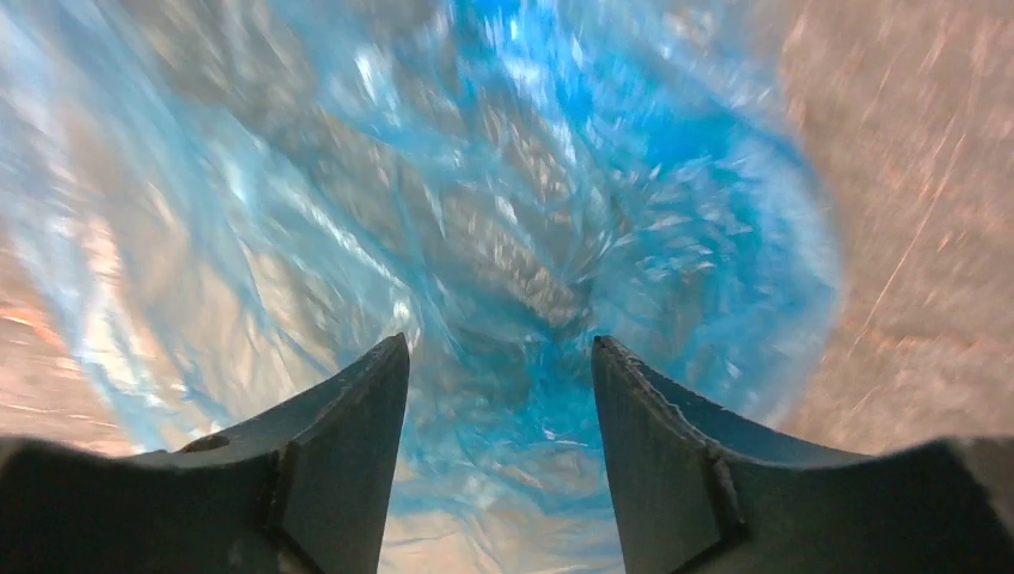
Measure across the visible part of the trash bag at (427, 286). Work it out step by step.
Real size: about 30.7 cm
Endpoints: (37, 286), (838, 286)
Size in pixels = 838 - 37 = 801 px
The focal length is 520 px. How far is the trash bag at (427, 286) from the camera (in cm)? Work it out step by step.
Depth = focal length * real size / size in pixels = 520 * 30.7 / 801 = 19.9 cm
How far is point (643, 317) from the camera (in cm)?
20.2
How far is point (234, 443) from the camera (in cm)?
7.4
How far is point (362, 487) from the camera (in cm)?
10.1
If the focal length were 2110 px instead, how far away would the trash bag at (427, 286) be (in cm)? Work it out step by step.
Depth = focal length * real size / size in pixels = 2110 * 30.7 / 801 = 80.9 cm
